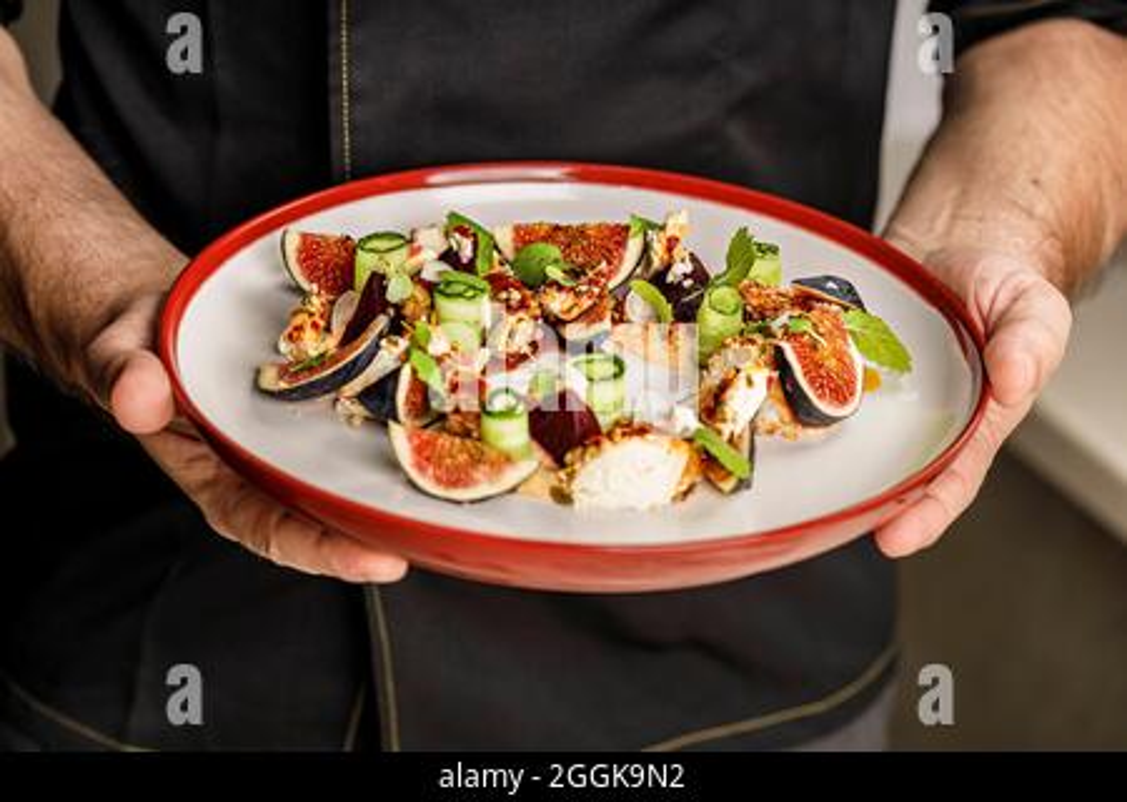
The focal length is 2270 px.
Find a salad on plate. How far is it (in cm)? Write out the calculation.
Position in the image: (572, 357)
Endpoints: (281, 337), (902, 372)
Apparent span = sqrt((902 - 281)^2 + (372 - 337)^2) = 622 px
Actual span: about 21.9 cm
Distance from the camera = focal length * actual span / apparent span = 2270 * 21.9 / 622 = 79.9 cm
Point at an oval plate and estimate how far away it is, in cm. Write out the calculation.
Position in the image: (552, 532)
Endpoints: (161, 352), (980, 412)
Apparent span = sqrt((980 - 161)^2 + (412 - 352)^2) = 821 px
Actual span: about 27.8 cm
Distance from the camera = focal length * actual span / apparent span = 2270 * 27.8 / 821 = 76.9 cm
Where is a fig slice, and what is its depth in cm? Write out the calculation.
Position in the image: (457, 464)
Endpoints: (391, 447), (524, 479)
Apparent span = sqrt((524 - 391)^2 + (479 - 447)^2) = 137 px
Actual span: about 4.4 cm
Distance from the camera = focal length * actual span / apparent span = 2270 * 4.4 / 137 = 72.9 cm
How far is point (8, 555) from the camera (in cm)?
103.5
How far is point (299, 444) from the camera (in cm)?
75.7
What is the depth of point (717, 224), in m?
0.886
